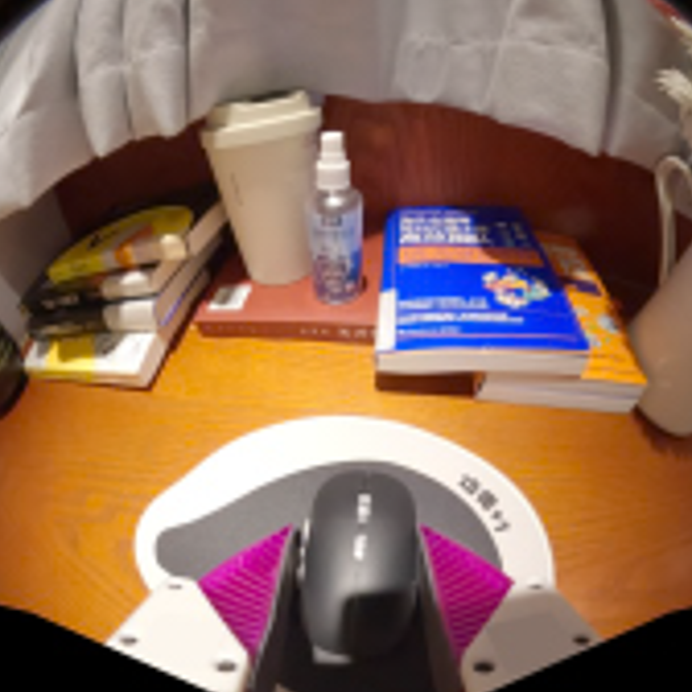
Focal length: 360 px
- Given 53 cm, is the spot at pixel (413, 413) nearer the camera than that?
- yes
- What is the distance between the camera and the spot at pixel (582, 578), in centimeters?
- 15 cm
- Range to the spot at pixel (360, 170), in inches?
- 14 in
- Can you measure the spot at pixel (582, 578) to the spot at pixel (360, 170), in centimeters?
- 40 cm
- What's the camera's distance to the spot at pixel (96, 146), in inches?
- 6 in
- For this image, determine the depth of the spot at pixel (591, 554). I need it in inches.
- 6 in
